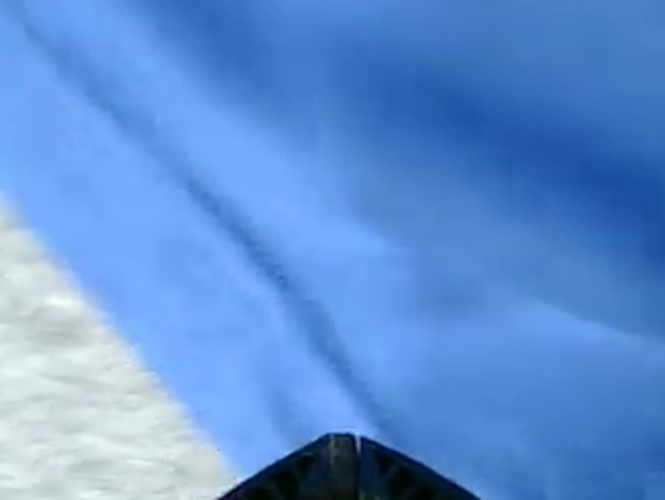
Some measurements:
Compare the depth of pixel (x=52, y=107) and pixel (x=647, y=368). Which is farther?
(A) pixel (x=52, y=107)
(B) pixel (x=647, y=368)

(B) pixel (x=647, y=368)

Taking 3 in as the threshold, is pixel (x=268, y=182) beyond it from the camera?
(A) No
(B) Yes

(B) Yes

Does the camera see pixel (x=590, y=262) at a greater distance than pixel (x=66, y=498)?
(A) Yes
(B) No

(B) No

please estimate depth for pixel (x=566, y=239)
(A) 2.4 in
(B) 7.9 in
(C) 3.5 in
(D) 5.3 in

(D) 5.3 in

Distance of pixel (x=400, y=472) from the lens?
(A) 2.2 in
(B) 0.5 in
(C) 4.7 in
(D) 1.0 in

(C) 4.7 in

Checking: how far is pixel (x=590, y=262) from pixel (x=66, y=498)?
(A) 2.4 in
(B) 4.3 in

(B) 4.3 in

